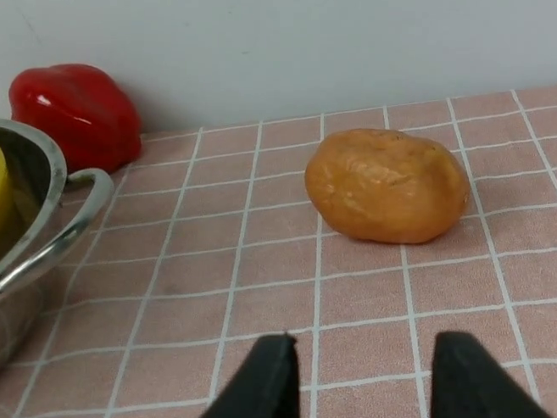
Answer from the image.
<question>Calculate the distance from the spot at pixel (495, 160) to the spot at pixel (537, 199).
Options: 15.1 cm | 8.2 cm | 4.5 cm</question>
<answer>4.5 cm</answer>
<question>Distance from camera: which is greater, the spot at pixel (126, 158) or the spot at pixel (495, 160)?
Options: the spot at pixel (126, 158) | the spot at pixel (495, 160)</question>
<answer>the spot at pixel (126, 158)</answer>
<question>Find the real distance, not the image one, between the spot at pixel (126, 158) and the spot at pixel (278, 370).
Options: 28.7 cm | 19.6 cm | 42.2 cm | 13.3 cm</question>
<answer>42.2 cm</answer>
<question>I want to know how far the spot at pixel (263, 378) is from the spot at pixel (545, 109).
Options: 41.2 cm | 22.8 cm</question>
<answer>41.2 cm</answer>
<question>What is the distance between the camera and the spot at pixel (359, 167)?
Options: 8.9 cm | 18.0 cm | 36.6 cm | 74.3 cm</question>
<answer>36.6 cm</answer>
